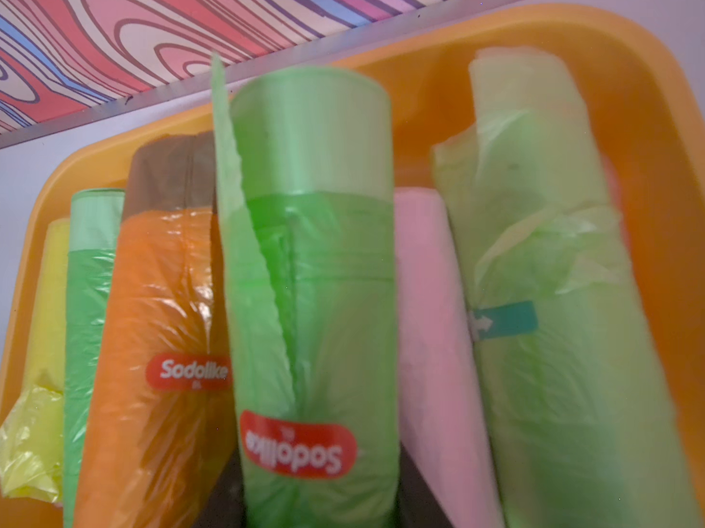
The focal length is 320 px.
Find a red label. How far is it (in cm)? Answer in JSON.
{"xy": [298, 449], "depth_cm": 6.6}
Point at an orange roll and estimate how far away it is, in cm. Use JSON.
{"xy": [160, 437], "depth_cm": 9.6}
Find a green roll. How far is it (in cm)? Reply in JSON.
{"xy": [583, 431], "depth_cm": 9.0}
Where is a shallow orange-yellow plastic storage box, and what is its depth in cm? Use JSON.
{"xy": [695, 219], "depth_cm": 10.7}
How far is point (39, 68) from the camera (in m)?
0.337
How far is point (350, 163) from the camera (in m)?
0.075
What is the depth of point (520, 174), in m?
0.107
